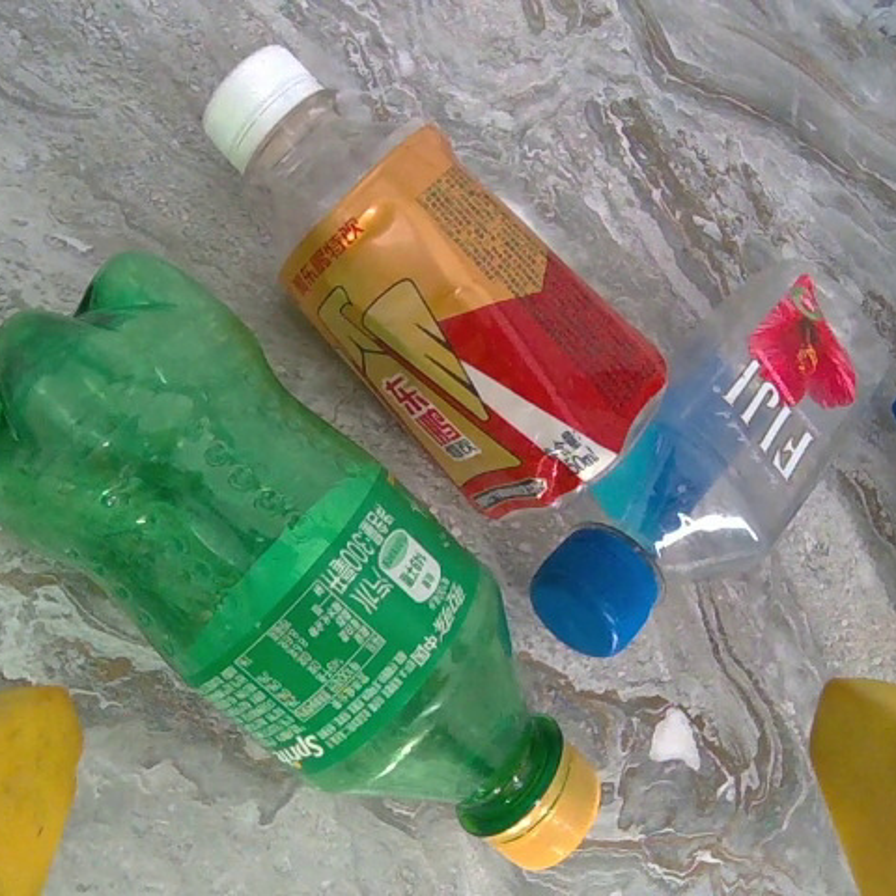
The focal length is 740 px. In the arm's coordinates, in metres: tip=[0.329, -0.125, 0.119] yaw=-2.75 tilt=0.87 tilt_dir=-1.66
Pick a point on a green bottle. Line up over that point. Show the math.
Green bottle: pixel (256, 598)
Spot straight below the gripper: (313, 709)
Gap right in the image ≈ -0.012 m
Gap up in the image ≈ 0.020 m
Image right, in the arm's axes = (cos(yaw), sin(yaw)) = (cos(-2.75), sin(-2.75)) = (-0.924, -0.382)
Image up, in the arm's axes = (-sin(yaw), cos(yaw)) = (0.382, -0.924)
Move = gap right * image right + gap up * image up = -0.012 * (-0.924, -0.382) + 0.020 * (0.382, -0.924) = (0.019, -0.014) m
Goal = tip + move = (0.329, -0.125) + (0.019, -0.014) = (0.348, -0.139) m
Distance to move = sqrt(0.019^2 + (-0.014)^2) = 0.024 m
Lined up before the move (within 0.02 m)? 0.024 >= 0.02, so no
